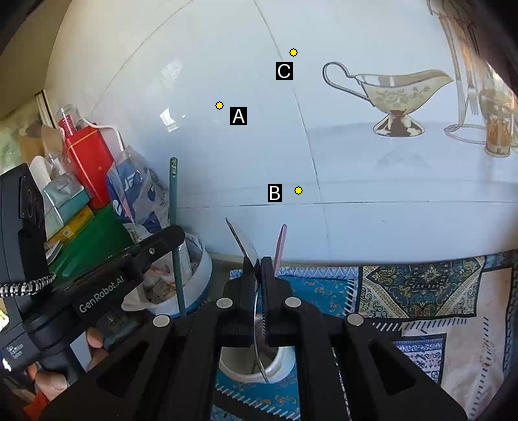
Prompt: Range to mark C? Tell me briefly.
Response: 13.7 cm, roughly.

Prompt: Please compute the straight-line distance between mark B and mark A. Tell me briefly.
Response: I'd say 14.1 cm.

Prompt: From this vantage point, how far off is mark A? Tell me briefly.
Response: That's 20.6 cm.

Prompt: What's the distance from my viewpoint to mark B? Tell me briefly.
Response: Depth: 24.2 cm.

